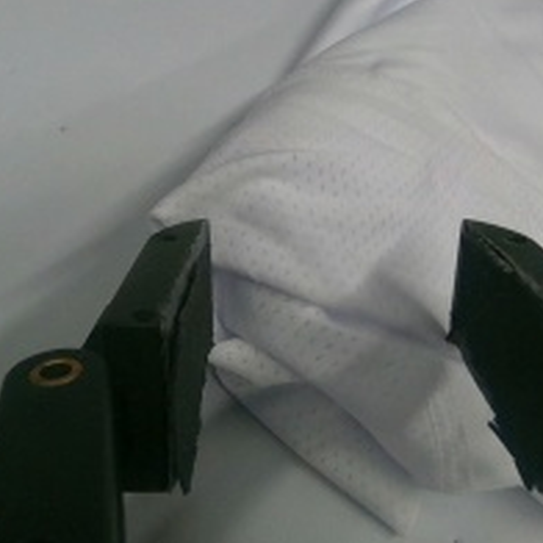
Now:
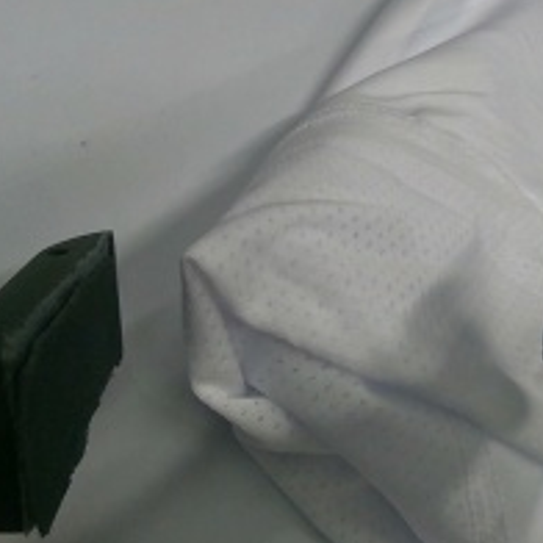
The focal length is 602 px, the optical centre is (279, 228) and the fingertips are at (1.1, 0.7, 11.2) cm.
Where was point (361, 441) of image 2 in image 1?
[330, 368]
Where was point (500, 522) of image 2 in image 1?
[460, 431]
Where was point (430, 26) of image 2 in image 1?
out of view
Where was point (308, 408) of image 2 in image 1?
[277, 341]
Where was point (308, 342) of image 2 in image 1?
[267, 276]
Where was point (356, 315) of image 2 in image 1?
[309, 250]
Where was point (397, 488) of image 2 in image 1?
[371, 416]
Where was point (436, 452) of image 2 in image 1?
[397, 372]
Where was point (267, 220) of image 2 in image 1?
[226, 174]
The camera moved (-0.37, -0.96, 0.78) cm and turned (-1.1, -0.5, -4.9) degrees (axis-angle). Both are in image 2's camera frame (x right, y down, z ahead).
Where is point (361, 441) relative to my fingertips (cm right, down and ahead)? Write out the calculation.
Same point in image 1: (330, 368)
Lens distortion: small
With the camera's turn undone = (330, 368) rotated by (1.1, 0.5, 4.9) degrees = (323, 360)
Parallax in y = 360 − 441 = -81 px
Pixels from centre = 360 − 228 = 132 px
Depth = (focal length × move down − pixels from centre × move ahead) / parallax = (602 × (-0.96) − 132 × 0.78) / (-81) = (-577.92 − 102.96) / (-81) = -680.88 / (-81) = 8.4 cm
Right of the camera = (x − centre x) × depth / focal length = (361 − 279) × 8.4 / 602 = 1.1 cm
Down from the camera = (y − centre y) × depth / focal length = (441 − 228) × 8.4 / 602 = 3.0 cm
From the fingertips = (right, down, depth) − fingertips = (1.1, 3.0, 8.4) − (1.1, 0.7, 11.2) = (0.0, 2.3, -2.8) cm
Between the fingers? maybe
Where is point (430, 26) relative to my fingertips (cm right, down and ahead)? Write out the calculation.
Same point in image 1: out of view, so can't triangulate
Depth by eye ≈ 18.9 cm
Right of the camera = (x − centre x) × depth / focal length = (430 − 279) × 18.9 / 602 = 4.7 cm
Down from the camera = (y − centre y) × depth / focal length = (26 − 228) × 18.9 / 602 = -6.3 cm
From the fingertips = (right, down, depth) − fingertips = (4.7, -6.3, 18.9) − (1.1, 0.7, 11.2) = (3.6, -7.0, 7.7) cm
Between the fingers? no
